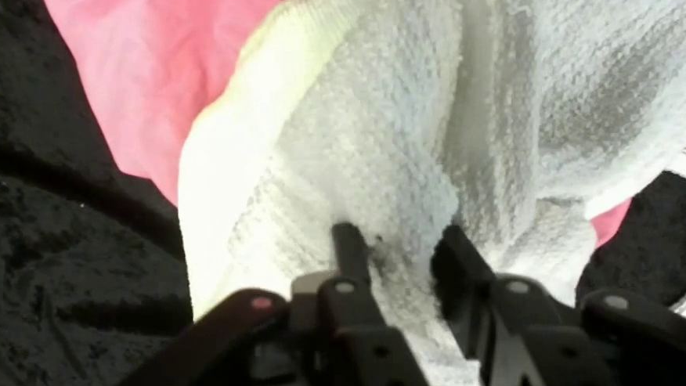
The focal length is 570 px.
Q1. Give me the range from the camera to the white cloth at (440,111). Measure in millimetres.
A1. 162 millimetres

Q2. Give me the range from the camera to the spot at (188,332). Measure in millimetres.
A2. 108 millimetres

Q3. Give me the range from the camera to the spot at (114,141). Measure in millimetres.
A3. 296 millimetres

